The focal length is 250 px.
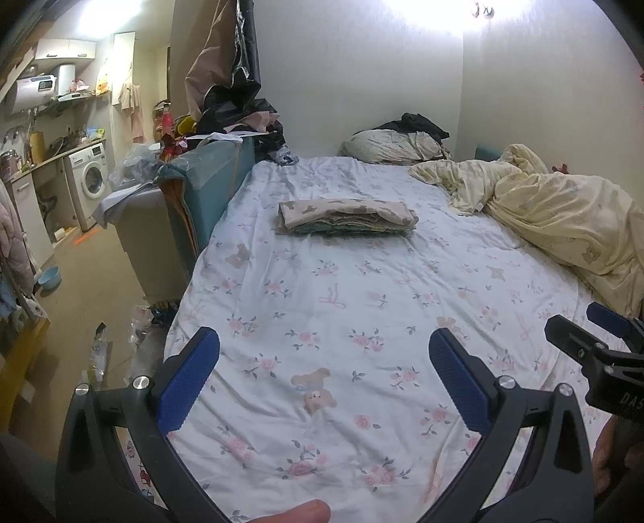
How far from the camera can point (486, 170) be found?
82.8cm

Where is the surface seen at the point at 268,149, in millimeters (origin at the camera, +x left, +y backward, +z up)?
(300, -1279, 612)

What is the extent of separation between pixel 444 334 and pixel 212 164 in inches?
23.26

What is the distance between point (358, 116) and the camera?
1.412 metres

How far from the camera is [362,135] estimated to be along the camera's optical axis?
1417mm

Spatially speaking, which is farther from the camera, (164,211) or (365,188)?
(365,188)

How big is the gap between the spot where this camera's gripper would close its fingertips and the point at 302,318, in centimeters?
26.0

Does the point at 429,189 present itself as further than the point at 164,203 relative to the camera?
Yes

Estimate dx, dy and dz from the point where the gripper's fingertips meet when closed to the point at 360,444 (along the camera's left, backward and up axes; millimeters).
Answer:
(-43, -86, -171)

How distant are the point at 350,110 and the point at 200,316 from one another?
1.509 meters

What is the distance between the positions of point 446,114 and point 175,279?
191.8 centimetres

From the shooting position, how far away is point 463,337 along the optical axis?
35.2 centimetres

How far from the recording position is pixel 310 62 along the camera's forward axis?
46.26 inches

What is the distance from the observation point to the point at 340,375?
0.978 feet

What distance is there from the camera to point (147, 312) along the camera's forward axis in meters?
0.781

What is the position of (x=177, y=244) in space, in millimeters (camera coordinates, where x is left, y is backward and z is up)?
(321, -485, 31)

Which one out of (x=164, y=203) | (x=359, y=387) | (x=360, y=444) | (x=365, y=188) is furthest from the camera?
(x=365, y=188)

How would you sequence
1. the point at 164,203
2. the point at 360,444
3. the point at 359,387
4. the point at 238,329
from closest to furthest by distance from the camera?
1. the point at 360,444
2. the point at 359,387
3. the point at 238,329
4. the point at 164,203

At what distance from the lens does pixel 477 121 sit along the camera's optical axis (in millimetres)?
1246

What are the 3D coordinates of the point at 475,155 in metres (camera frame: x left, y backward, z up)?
(-0.989, -1.279, 0.662)

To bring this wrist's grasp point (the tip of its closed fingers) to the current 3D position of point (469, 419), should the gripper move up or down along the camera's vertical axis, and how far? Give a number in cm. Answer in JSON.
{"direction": "down", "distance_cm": 2.1}

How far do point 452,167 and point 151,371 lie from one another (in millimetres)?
1530

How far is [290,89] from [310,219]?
1.173 meters

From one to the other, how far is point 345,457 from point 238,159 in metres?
0.902

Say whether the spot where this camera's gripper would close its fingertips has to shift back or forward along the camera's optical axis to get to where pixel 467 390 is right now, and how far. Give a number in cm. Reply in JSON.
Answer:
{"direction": "back", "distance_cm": 6.4}

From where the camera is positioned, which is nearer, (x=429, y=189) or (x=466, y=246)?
(x=466, y=246)

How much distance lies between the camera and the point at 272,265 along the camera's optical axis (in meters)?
0.497
